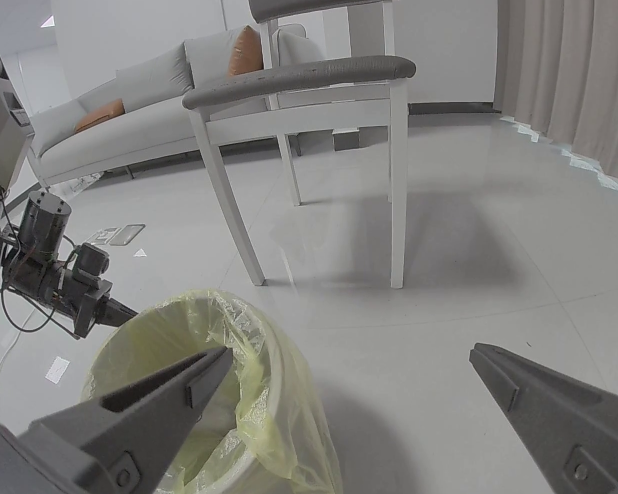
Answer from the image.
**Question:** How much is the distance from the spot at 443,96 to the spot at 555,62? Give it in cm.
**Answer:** Roughly 90.6 centimetres.

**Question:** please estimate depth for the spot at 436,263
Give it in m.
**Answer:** Roughly 0.582 metres.

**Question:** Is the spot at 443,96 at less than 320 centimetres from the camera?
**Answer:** Yes.

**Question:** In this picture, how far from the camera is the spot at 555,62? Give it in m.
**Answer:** Roughly 0.789 metres.

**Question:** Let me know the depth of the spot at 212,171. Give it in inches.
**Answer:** Roughly 18.2 inches.

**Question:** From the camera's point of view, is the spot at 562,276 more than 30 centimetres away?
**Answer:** Yes.

